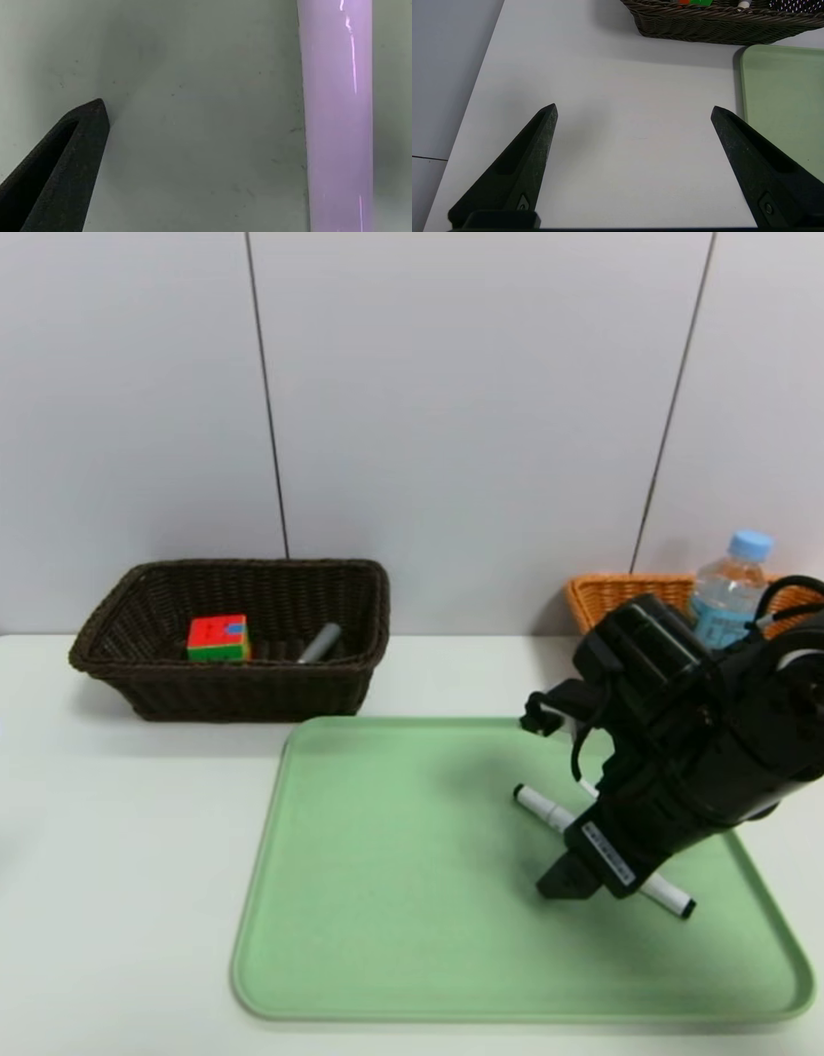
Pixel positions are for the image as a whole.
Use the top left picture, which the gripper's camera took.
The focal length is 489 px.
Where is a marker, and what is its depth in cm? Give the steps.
Position in the image: (334, 135)
Edge pixels: (305, 134), (372, 133)
Apparent span = sqrt((372 - 305)^2 + (134 - 133)^2) = 67 px
Physical span: about 1.5 cm
Depth = focal length * physical span / apparent span = 489 * 1.5 / 67 = 10.9 cm
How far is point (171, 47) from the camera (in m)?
0.105
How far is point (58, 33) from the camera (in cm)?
10.3
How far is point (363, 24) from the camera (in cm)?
9.7
